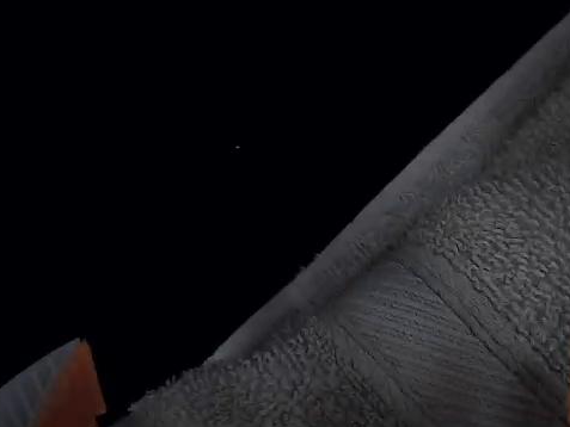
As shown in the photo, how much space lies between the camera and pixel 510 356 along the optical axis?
130 millimetres

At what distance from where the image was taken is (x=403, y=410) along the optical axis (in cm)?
13.3

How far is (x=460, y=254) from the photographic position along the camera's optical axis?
0.142m

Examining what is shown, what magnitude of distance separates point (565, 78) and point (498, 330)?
2.55 inches

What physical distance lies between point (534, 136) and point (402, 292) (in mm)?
49

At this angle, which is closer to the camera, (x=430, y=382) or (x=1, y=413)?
(x=1, y=413)

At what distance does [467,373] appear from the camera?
0.433 feet

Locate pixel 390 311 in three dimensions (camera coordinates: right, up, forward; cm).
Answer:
(2.3, -2.2, 14.4)

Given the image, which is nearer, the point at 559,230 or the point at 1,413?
the point at 1,413

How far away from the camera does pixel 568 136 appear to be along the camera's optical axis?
0.465 ft

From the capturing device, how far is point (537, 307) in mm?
132

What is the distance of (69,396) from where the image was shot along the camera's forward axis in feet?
0.341

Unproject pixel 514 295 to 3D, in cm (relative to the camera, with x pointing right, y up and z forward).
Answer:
(4.9, -1.7, 13.4)

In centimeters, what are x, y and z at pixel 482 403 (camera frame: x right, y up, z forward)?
(4.1, -4.0, 12.8)

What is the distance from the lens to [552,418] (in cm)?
12.1

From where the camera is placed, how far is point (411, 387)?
0.442 feet

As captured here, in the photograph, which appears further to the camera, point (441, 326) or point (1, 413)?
point (441, 326)

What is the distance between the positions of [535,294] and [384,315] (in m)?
0.034

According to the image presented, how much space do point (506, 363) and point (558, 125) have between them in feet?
0.188
